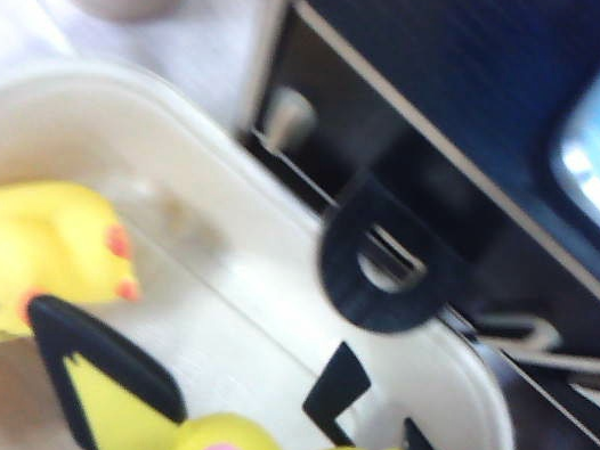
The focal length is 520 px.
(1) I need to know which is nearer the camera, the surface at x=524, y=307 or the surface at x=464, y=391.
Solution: the surface at x=524, y=307
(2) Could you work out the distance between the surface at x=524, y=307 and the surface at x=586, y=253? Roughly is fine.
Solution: about 4 centimetres
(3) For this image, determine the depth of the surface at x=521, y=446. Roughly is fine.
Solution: about 20 centimetres
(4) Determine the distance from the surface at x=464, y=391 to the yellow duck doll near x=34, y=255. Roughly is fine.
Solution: about 12 centimetres
